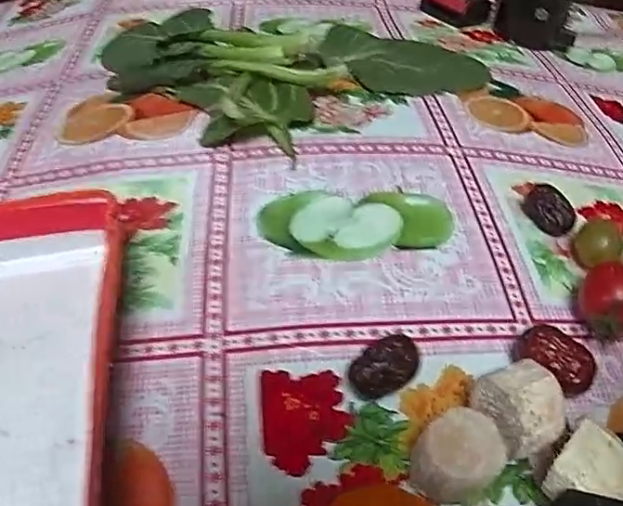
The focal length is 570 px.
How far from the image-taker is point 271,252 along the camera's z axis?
9.40 inches

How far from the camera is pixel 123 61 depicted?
37.1 cm

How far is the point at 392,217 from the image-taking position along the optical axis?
0.845ft

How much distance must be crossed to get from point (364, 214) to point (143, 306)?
4.13 inches

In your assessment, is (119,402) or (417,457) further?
(119,402)

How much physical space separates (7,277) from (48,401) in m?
0.074

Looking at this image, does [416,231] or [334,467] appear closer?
[334,467]

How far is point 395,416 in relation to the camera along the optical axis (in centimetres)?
18.4

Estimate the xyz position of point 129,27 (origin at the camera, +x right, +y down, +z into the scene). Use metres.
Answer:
(-0.147, -0.193, 0.428)

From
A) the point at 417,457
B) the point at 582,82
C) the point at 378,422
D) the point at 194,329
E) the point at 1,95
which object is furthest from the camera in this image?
the point at 582,82

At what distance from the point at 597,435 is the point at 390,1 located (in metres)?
0.443

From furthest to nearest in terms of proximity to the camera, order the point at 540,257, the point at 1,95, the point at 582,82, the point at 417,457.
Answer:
the point at 582,82, the point at 1,95, the point at 540,257, the point at 417,457

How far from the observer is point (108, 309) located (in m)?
0.177

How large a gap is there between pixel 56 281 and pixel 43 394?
0.184ft

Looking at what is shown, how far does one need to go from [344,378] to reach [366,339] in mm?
19

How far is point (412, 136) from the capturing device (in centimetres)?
31.1

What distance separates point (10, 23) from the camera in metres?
0.466

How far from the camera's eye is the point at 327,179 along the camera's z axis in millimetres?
276

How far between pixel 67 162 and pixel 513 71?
31.2cm

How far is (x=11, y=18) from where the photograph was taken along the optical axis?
18.75 inches

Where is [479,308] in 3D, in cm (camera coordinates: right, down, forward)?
(6.7, 2.1, 22.1)

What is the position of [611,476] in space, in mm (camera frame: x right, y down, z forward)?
(91, 63, 146)

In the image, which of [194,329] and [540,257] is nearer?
[194,329]
